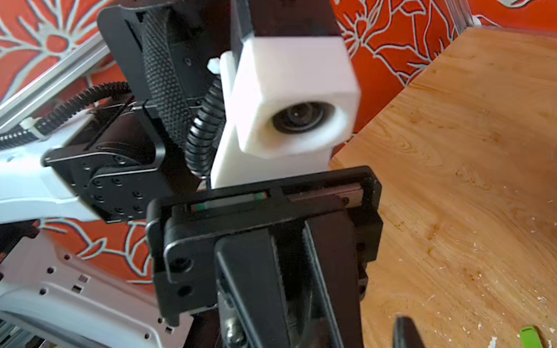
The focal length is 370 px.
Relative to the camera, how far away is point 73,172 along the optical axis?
30.2 centimetres

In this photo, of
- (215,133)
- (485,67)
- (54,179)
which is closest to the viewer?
(215,133)

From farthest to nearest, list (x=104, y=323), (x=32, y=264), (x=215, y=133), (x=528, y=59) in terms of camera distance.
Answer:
(x=528, y=59) → (x=104, y=323) → (x=32, y=264) → (x=215, y=133)

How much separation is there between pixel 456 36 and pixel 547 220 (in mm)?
586

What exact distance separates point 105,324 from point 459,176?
1.602 ft

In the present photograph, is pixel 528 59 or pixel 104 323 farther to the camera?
pixel 528 59

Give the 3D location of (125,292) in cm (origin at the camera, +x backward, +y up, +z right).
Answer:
(-47.6, -11.9, -16.1)

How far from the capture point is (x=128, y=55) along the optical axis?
219 millimetres

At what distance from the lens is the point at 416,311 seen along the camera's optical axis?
0.46m

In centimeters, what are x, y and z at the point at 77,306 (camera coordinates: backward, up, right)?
(-44.8, -12.2, -19.5)

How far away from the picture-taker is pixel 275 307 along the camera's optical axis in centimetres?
14.5

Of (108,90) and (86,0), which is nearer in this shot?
(108,90)

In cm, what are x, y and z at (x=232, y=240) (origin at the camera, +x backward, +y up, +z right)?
(-15.9, -2.4, -1.6)

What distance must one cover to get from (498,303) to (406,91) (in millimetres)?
493

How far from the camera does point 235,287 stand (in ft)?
0.49

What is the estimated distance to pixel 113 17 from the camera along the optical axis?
0.20 meters

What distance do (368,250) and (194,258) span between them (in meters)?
0.08

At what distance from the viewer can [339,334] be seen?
0.446ft

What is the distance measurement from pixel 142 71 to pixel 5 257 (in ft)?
0.97

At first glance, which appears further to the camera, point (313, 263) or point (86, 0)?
point (86, 0)

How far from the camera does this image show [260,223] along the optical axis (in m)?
0.16

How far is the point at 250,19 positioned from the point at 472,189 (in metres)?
0.50

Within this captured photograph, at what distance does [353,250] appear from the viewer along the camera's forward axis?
0.15 metres
